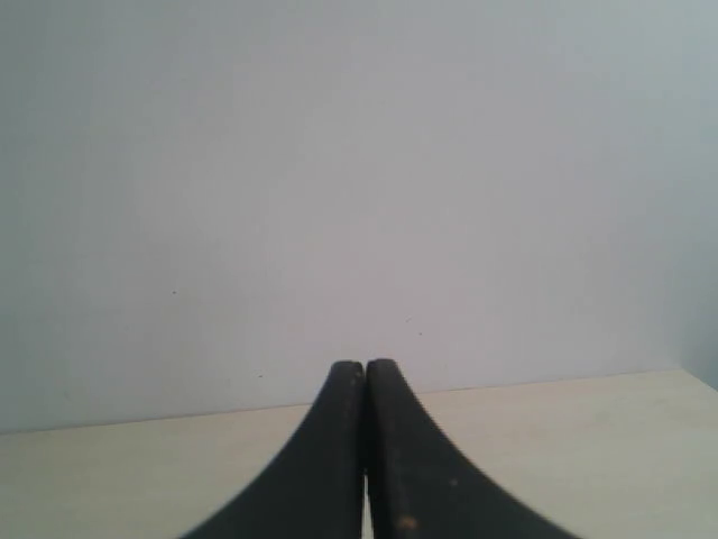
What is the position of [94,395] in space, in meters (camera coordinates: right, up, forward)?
(-0.307, -0.174, 0.652)

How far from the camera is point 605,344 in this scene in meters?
0.733

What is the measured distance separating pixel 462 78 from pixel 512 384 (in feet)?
1.282

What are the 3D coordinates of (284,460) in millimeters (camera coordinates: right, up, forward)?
(-10, -30, 79)

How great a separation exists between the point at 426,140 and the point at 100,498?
1.642 ft

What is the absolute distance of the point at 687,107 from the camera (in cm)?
69.4

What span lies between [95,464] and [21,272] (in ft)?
0.751

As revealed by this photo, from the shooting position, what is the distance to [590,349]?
73.0 centimetres

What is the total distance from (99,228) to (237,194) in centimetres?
15.8

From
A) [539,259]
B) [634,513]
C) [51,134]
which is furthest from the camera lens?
[539,259]

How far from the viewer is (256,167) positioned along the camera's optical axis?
64.0 cm

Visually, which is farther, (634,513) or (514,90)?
(514,90)

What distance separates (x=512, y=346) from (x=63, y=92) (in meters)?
0.607

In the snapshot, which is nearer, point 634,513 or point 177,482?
point 634,513

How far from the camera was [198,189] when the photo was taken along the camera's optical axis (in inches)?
25.12

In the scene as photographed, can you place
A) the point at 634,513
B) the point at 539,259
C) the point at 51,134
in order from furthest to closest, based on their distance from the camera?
the point at 539,259
the point at 51,134
the point at 634,513

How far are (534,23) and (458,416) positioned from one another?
46.9 cm

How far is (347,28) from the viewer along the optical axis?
0.630 metres

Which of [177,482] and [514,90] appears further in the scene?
[514,90]

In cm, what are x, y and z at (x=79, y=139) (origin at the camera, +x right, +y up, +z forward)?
(-30.7, 11.8, 61.6)

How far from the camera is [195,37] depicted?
615 millimetres

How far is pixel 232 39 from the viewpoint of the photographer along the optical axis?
2.027ft

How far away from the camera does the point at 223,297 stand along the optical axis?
658 millimetres
